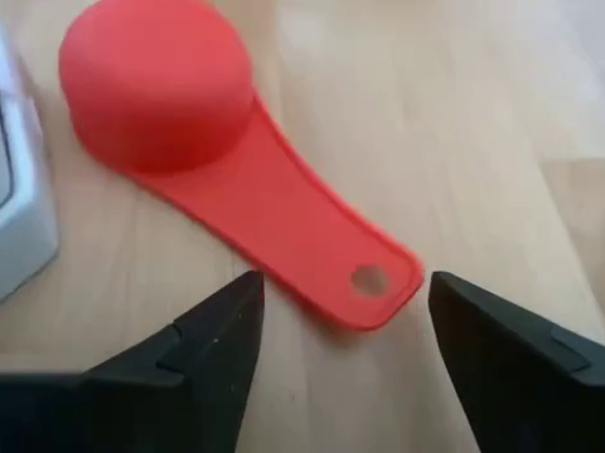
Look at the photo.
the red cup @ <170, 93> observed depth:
4 inches.
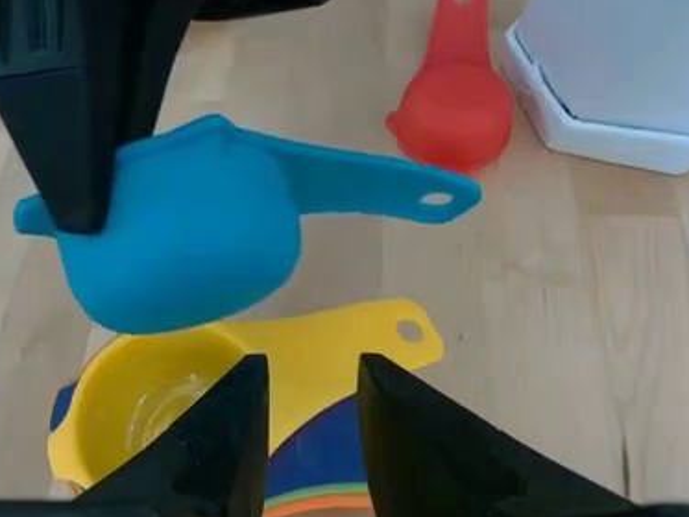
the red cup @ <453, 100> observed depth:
13 inches.
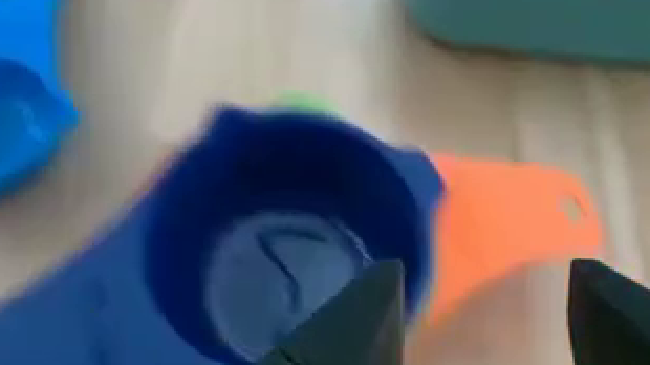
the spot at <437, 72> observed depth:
11 inches.
